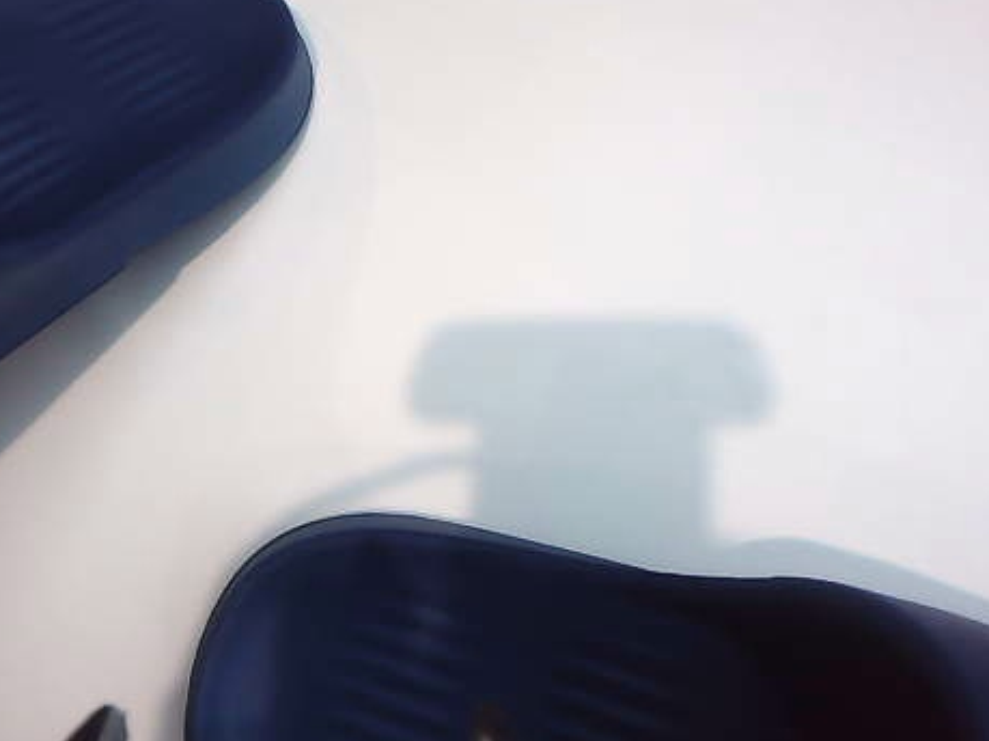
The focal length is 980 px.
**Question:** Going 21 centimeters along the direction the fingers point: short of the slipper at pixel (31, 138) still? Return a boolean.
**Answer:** false

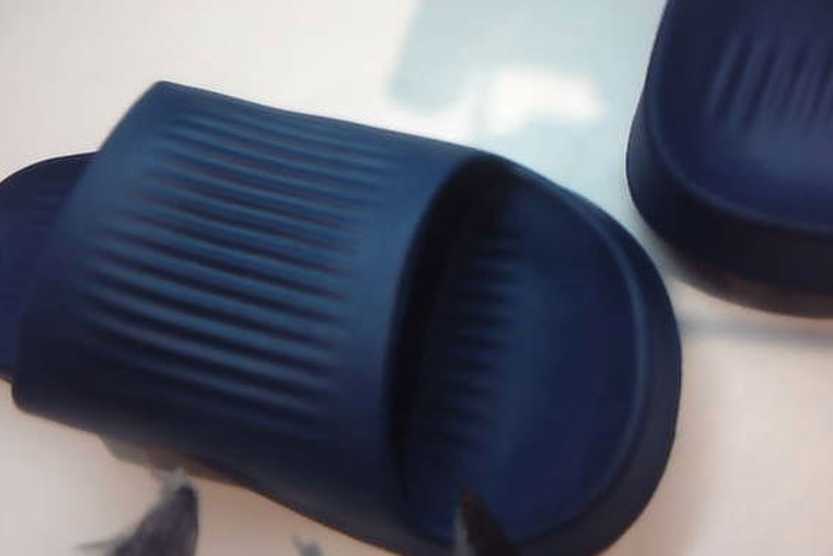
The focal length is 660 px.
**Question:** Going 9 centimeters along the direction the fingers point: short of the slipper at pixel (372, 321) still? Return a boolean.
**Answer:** false

